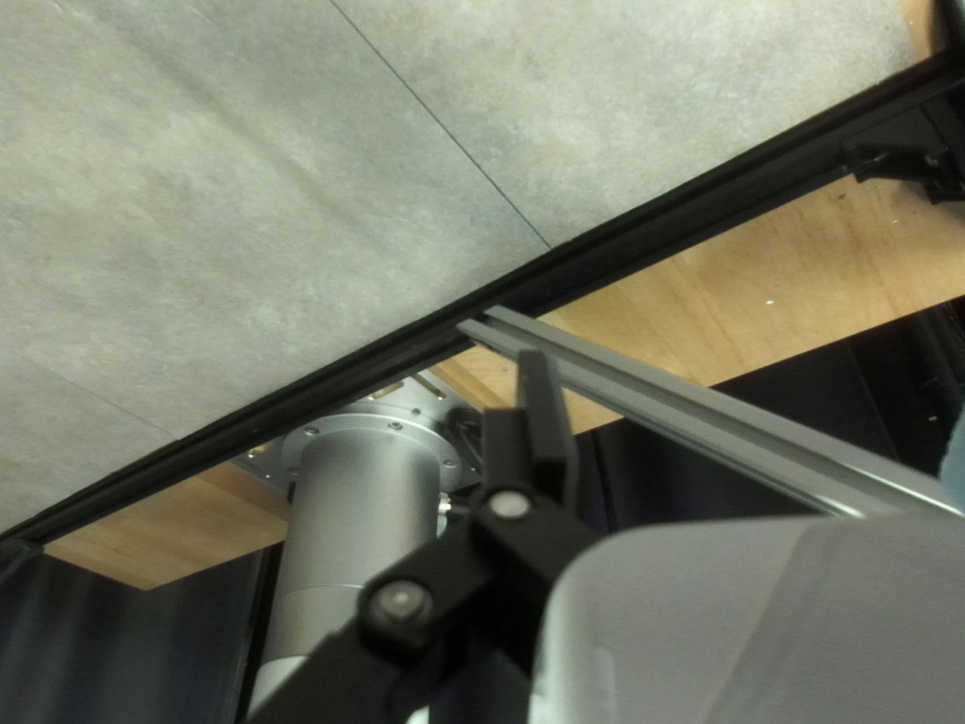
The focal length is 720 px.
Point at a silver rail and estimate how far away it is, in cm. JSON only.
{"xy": [681, 409], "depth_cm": 26.6}
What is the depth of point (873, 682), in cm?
6.5
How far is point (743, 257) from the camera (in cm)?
34.7
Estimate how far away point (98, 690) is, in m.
0.782
